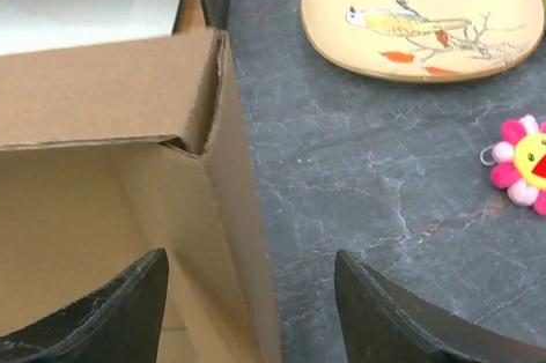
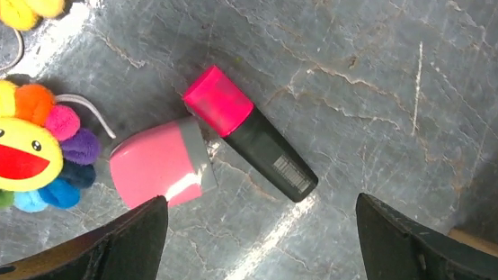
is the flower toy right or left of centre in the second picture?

Left.

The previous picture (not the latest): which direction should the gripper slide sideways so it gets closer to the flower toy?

Right.

